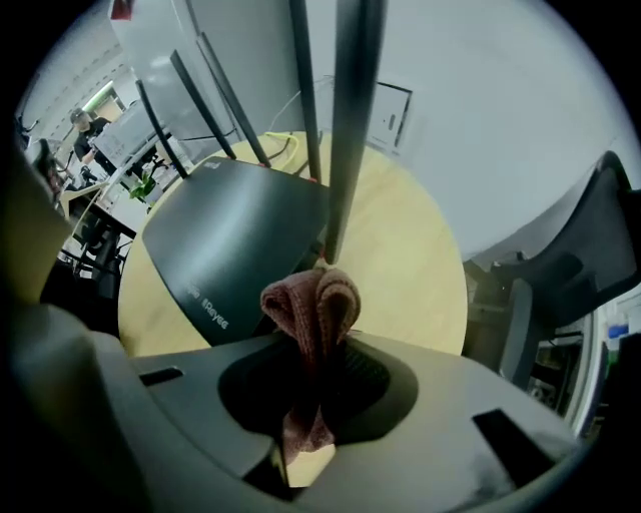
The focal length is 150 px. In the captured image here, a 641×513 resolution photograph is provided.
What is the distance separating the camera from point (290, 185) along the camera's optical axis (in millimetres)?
149

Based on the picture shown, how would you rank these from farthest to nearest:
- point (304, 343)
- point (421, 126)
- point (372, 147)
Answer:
point (372, 147) → point (421, 126) → point (304, 343)

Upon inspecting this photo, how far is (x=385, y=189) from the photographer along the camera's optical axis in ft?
0.628

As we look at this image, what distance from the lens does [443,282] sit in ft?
0.481

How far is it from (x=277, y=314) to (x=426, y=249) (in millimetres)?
176

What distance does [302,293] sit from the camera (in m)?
0.087

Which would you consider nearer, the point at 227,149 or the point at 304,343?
the point at 304,343

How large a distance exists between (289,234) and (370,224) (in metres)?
0.099

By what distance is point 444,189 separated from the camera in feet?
1.324

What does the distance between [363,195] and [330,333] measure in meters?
0.171

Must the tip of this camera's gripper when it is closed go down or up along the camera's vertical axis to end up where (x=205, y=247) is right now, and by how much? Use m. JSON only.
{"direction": "up", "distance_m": 0.058}

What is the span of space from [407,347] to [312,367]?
0.185 ft

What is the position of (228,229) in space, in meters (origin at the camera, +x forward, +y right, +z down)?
(0.137, -0.093, -0.024)

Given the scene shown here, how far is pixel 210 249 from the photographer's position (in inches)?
5.14

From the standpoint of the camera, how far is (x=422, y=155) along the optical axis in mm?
372

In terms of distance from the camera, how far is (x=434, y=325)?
13.1 cm

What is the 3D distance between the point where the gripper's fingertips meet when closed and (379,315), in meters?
0.076

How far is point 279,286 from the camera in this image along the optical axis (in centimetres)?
9.0

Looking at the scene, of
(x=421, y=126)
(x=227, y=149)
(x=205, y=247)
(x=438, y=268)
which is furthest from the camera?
(x=421, y=126)

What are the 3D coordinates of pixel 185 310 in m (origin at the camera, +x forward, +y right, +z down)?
(0.107, -0.126, 0.053)

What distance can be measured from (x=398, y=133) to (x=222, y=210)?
0.500 meters

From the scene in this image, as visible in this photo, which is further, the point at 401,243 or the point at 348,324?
the point at 401,243

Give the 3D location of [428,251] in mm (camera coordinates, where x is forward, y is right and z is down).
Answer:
(161, 130, -2)

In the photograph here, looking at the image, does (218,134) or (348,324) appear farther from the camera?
(218,134)

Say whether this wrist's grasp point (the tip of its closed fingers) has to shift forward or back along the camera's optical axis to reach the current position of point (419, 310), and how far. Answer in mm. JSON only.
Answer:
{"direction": "forward", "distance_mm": 33}

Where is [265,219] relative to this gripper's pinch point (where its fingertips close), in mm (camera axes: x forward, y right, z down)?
(31, -46, -85)

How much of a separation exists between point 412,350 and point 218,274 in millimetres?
150
